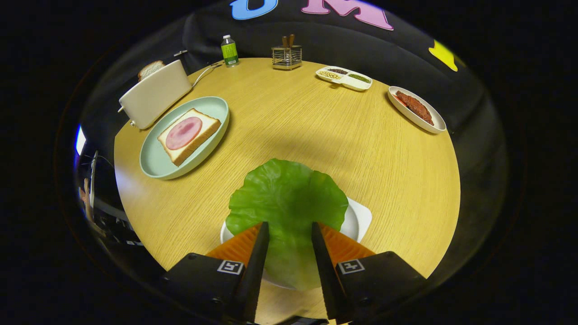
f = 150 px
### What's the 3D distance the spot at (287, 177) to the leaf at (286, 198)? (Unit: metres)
~0.027 m

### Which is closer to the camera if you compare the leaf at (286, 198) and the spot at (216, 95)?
That would be the leaf at (286, 198).

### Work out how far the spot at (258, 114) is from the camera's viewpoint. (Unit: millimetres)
The depth is 260 mm.

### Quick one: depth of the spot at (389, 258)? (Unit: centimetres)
That's 6.0 cm.

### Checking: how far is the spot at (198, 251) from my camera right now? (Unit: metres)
Approximately 0.131 m.

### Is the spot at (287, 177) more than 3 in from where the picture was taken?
Yep.

